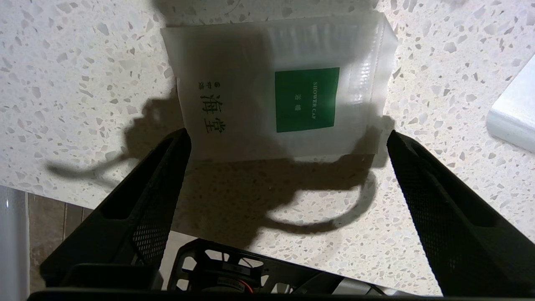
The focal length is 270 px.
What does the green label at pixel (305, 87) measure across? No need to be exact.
About 3 cm

